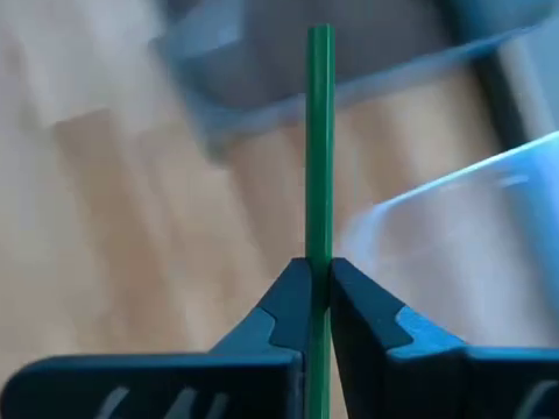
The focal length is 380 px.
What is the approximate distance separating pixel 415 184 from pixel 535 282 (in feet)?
0.38

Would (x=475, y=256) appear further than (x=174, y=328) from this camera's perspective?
Yes

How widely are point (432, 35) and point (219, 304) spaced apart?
0.23m

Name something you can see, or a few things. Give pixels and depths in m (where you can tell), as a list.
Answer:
- thin green stick [320,140]: 0.096 m
- clear bin [489,234]

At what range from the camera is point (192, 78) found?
240 mm

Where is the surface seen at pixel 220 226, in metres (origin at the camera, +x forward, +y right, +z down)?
(0.241, -0.037, 0.011)

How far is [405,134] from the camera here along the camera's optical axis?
260 millimetres

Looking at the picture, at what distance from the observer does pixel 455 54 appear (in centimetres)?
25.7

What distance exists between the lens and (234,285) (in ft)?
0.79

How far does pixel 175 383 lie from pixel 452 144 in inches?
10.72

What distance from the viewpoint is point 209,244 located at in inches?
9.43

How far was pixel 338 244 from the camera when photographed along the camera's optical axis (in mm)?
252

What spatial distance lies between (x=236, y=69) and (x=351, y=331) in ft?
0.68

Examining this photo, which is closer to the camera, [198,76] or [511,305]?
[198,76]

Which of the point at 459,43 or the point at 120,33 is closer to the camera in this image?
the point at 120,33

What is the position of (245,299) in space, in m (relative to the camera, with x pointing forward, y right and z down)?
(0.242, -0.022, 0.058)

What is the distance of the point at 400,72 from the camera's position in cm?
25.9

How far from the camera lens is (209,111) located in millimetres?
242
